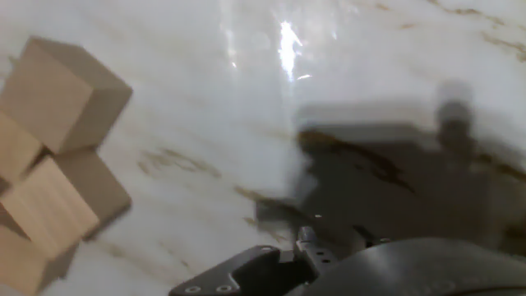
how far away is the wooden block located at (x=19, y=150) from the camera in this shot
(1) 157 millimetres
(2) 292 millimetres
2
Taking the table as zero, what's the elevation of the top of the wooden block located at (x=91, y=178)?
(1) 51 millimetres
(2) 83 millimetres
1
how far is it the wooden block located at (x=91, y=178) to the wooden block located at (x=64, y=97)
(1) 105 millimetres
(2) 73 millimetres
2
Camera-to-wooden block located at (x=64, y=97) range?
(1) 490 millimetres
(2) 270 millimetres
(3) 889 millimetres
2
